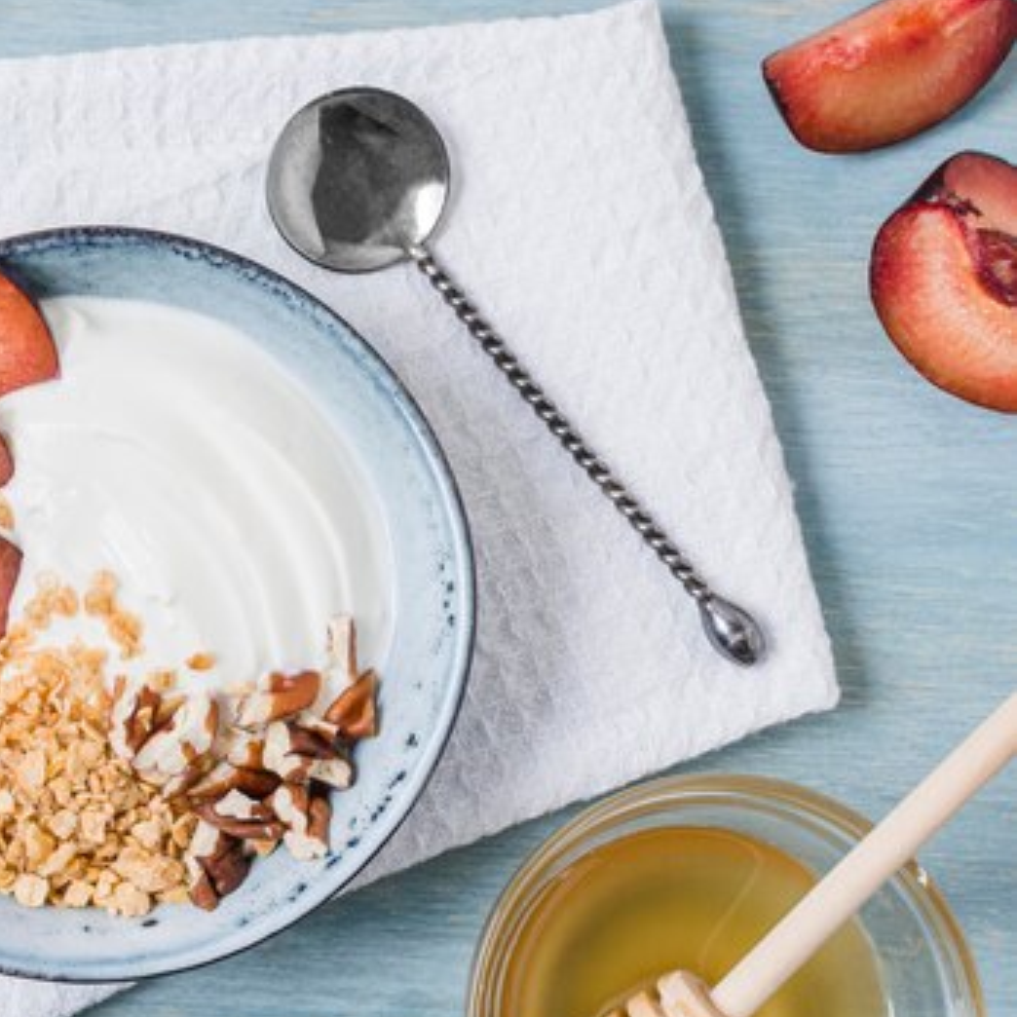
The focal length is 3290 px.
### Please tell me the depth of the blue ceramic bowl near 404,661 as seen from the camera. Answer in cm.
67.5

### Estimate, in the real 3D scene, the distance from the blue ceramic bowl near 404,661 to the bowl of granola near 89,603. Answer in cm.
6.8

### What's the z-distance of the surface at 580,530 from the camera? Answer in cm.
70.8

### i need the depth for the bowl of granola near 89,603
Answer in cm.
66.0

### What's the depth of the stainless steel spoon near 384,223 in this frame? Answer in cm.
70.7

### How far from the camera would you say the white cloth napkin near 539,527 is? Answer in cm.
70.7

